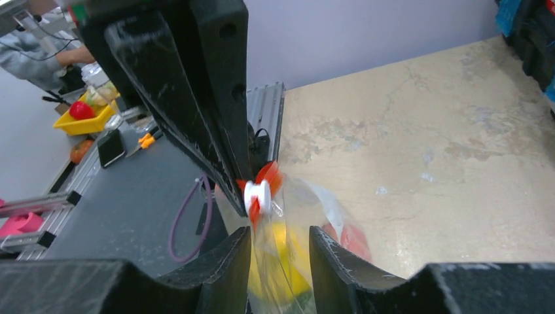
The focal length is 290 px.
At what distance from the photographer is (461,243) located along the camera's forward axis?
1.152 ft

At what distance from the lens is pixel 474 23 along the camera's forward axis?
57.8cm

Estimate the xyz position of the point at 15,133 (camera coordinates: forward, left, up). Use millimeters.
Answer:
(2120, 2016, 206)

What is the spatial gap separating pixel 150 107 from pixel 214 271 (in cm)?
9.6

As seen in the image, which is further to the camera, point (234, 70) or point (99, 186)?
point (99, 186)

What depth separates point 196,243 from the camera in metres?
0.484

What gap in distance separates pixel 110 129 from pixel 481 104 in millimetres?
966

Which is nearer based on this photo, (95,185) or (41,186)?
(95,185)

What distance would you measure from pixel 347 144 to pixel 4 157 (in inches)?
103.24

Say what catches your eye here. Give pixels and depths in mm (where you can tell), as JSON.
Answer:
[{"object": "pink peach", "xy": [353, 239]}, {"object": "slider", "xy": [256, 194], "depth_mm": 164}, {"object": "citrus", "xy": [281, 258]}]

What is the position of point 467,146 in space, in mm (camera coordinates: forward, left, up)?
(437, -287, 22)

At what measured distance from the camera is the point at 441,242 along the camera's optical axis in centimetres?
35.9

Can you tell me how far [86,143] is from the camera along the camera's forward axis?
2.454 metres

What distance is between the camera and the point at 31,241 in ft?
2.010

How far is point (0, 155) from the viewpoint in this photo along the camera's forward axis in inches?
79.74

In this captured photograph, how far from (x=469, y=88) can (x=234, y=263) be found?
57.2 centimetres

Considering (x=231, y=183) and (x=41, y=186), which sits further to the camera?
(x=41, y=186)

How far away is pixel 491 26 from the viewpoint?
22.73 inches
